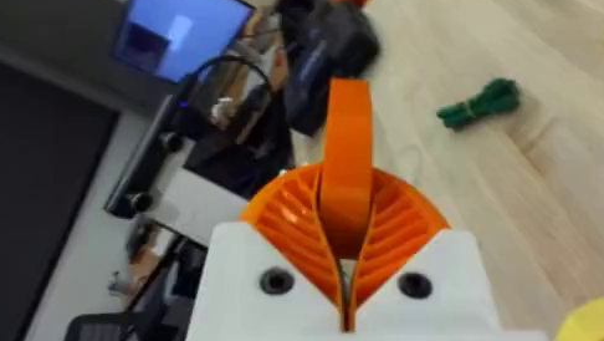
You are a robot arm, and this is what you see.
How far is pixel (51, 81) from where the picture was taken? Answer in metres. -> around 3.2 m
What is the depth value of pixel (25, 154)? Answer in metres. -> around 2.6 m
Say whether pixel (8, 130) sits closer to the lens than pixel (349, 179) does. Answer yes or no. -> no
